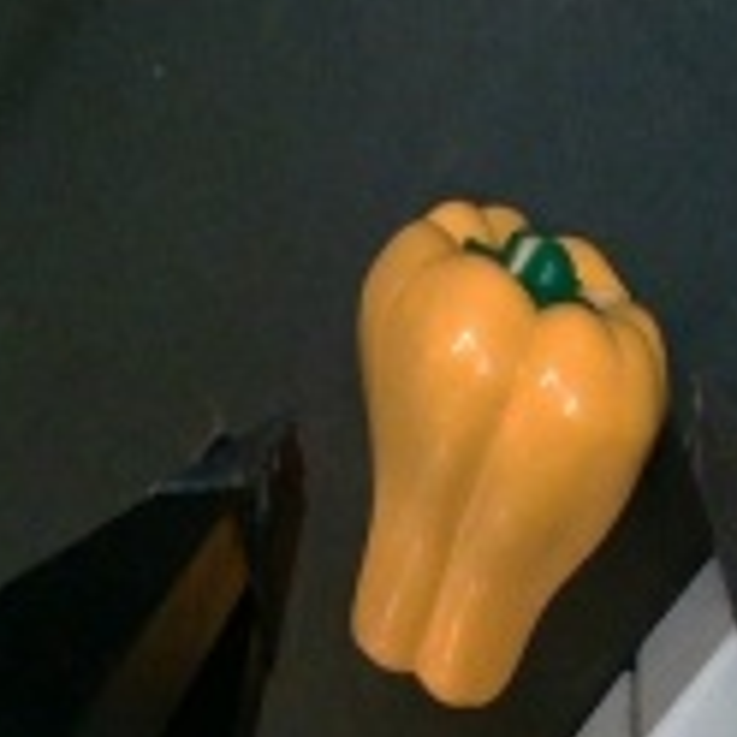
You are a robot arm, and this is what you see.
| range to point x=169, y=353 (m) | 0.181 |
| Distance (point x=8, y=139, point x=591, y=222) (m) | 0.114 |
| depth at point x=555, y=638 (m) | 0.165 |
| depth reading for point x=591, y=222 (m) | 0.159 |
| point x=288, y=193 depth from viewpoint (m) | 0.173 |
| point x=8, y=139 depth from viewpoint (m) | 0.189 |
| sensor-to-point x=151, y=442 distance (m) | 0.182 |
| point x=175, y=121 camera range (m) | 0.179 |
